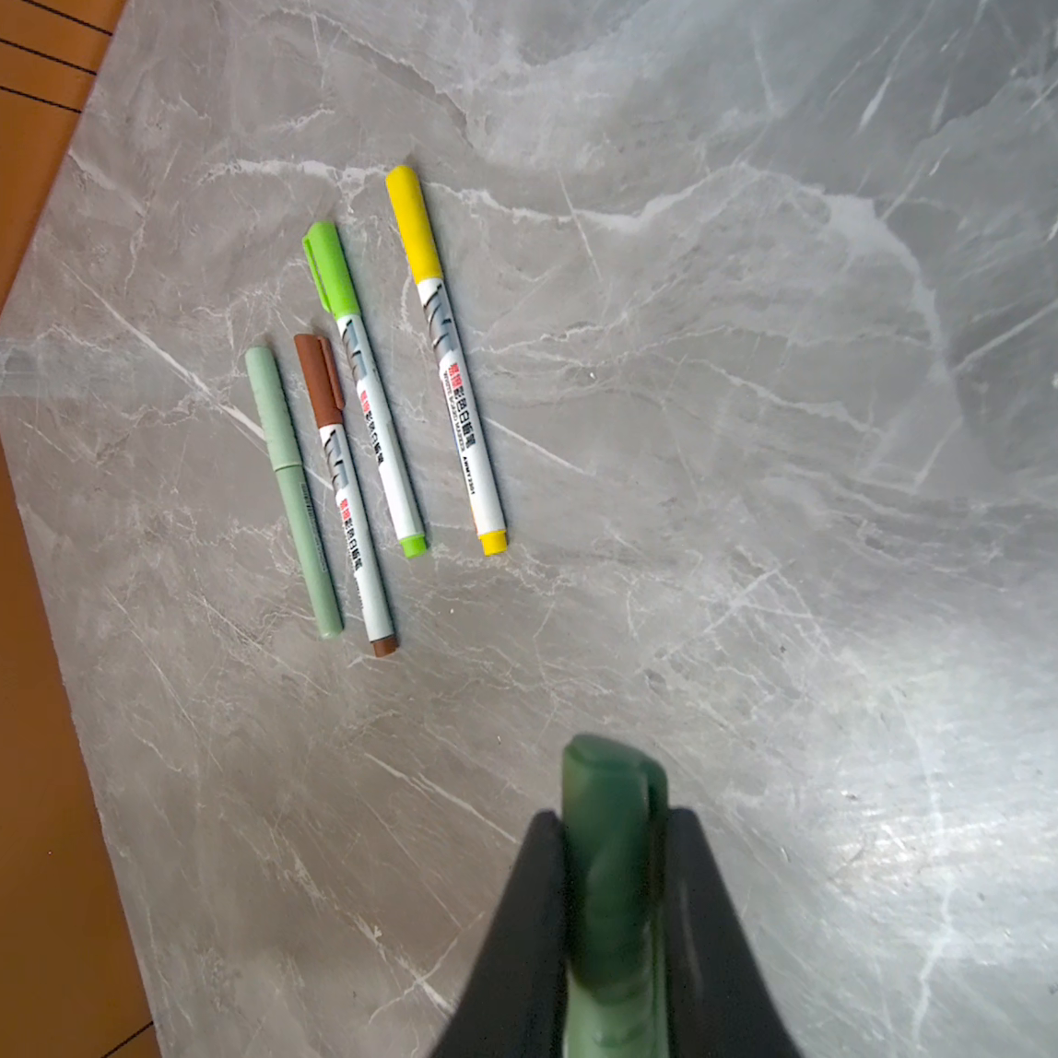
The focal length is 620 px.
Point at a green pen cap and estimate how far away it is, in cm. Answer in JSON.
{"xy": [326, 261], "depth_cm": 26.9}
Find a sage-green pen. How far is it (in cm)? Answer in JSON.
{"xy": [259, 360], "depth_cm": 30.9}
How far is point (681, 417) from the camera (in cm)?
19.3
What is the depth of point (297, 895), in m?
0.364
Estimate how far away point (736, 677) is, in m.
0.192
